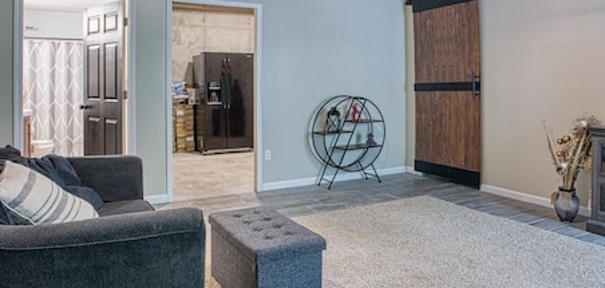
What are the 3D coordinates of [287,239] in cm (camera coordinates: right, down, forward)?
(-7, 46, 245)

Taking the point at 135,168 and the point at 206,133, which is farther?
the point at 206,133

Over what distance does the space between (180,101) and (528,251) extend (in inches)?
300

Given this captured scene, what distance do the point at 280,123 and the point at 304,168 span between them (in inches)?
24.5

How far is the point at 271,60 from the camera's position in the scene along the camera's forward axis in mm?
5839

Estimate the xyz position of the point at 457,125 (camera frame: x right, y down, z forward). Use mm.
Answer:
(1834, -222, 5926)

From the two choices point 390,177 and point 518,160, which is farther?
point 390,177

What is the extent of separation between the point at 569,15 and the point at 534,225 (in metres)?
1.98

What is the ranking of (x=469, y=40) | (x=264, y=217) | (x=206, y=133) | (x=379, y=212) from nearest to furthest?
(x=264, y=217)
(x=379, y=212)
(x=469, y=40)
(x=206, y=133)

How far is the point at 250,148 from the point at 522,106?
18.8 feet

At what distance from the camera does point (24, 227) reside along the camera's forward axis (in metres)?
1.56

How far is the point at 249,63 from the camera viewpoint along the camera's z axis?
9.63m

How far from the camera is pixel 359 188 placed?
5.89 meters

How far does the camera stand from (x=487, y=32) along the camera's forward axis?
5.48m

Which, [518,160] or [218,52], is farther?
[218,52]

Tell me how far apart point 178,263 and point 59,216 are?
2.29 feet

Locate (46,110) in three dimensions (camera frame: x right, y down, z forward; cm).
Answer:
(-427, -55, 888)

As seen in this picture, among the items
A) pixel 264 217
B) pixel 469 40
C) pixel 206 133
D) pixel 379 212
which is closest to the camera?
pixel 264 217

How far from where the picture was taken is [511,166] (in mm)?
5240

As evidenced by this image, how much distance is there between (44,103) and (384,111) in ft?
19.1

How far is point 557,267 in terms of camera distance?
10.1ft

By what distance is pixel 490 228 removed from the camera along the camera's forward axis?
4008 mm

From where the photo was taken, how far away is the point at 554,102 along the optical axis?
472 cm
